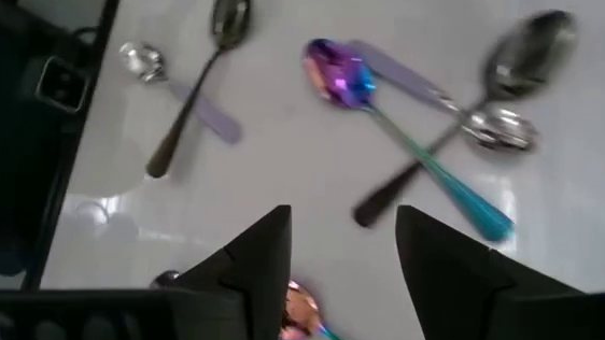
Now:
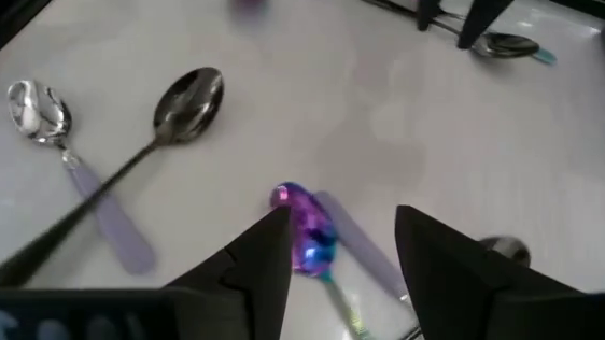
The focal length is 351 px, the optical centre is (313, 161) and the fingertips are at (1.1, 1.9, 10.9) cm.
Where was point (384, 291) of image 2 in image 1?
[426, 107]
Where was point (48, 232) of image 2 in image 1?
[172, 129]
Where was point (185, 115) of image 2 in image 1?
[228, 21]
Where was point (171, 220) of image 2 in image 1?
[244, 101]
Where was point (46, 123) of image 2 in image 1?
[148, 65]
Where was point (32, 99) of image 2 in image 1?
[134, 50]
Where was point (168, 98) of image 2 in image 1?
[215, 14]
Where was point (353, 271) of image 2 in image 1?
[395, 97]
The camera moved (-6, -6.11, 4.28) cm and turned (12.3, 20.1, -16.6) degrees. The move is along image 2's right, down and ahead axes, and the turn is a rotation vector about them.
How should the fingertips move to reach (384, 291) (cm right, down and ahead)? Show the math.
Match in image 1: (426, 107)
Lens distortion: small
Without the rotation = (426, 107) rotated by (-12.3, -20.1, 16.6) degrees = (300, 199)
Disparity in y = 199 − 291 = -92 px
Pixels from centre = 199 − 161 = 38 px
Depth = (focal length × move down − pixels from centre × move ahead) ÷ disparity = (351 × (-6.11) − 38 × 4.28) ÷ (-92) = (-2144.61 − 162.64) ÷ (-92) = -2307.25 ÷ (-92) = 25.1 cm
Right of the camera = (x − centre x) × depth ÷ focal length = (384 − 313) × 25.1 ÷ 351 = 5.1 cm
Down from the camera = (y − centre y) × depth ÷ focal length = (291 − 161) × 25.1 ÷ 351 = 9.3 cm
Offset = (right, down, depth) − fingertips = (5.1, 9.3, 25.1) − (1.1, 1.9, 10.9) = (4.0, 7.4, 14.2) cm
Is that point where the fingertips would close? no
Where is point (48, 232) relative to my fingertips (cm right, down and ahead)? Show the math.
Match in image 1: (172, 129)
Lens distortion: small
Without the rotation = (172, 129) rotated by (-12.3, -20.1, 16.6) degrees = (10, 137)
Disparity in y = 137 − 232 = -95 px
Pixels from centre = 137 − 161 = -24 px
Depth = (focal length × move down − pixels from centre × move ahead) ÷ disparity = (351 × (-6.11) − (-24) × 4.28) ÷ (-95) = (-2144.61 − (-102.72)) ÷ (-95) = -2041.89 ÷ (-95) = 21.5 cm
Right of the camera ≈ -16.5 cm
Down from the camera ≈ 4.5 cm
Offset = (right, down, depth) − fingertips = (-16.5, 4.5, 21.5) − (1.1, 1.9, 10.9) = (-17.6, 2.6, 10.6) cm
Is that point where the fingertips would close? no
